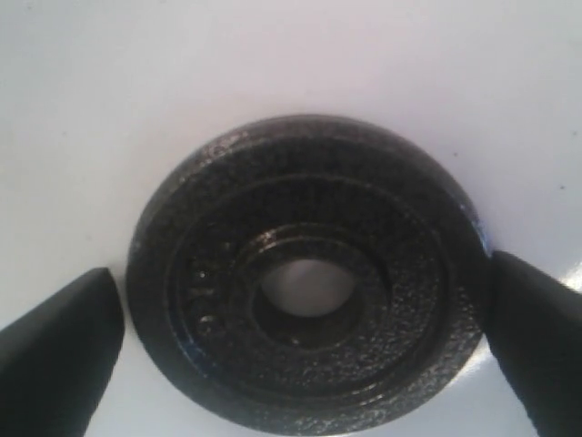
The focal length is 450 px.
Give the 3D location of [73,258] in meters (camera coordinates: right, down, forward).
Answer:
(-0.060, 0.016, 0.126)

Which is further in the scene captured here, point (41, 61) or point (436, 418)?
point (436, 418)

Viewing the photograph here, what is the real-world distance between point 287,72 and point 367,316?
0.062 metres

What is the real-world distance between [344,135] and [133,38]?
2.16 inches

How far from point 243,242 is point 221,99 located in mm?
36

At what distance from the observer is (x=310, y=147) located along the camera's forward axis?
0.096 meters

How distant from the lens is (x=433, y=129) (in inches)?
4.42

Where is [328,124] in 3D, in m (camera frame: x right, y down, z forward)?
(0.009, -0.017, 0.099)

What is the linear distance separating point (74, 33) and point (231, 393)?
0.095 m

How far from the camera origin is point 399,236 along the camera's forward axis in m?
0.102

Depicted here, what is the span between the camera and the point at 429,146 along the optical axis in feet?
0.369

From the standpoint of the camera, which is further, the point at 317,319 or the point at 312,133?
the point at 317,319

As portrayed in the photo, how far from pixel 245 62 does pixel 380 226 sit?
0.165 ft

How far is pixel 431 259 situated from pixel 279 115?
49 mm

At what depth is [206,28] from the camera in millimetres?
106

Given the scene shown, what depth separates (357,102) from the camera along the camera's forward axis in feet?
0.361

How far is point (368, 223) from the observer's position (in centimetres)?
10.1

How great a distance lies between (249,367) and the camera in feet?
0.373

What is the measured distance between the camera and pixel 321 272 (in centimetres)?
11.8

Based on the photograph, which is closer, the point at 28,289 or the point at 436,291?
the point at 436,291

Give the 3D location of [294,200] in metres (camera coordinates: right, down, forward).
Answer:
(0.001, 0.000, 0.099)
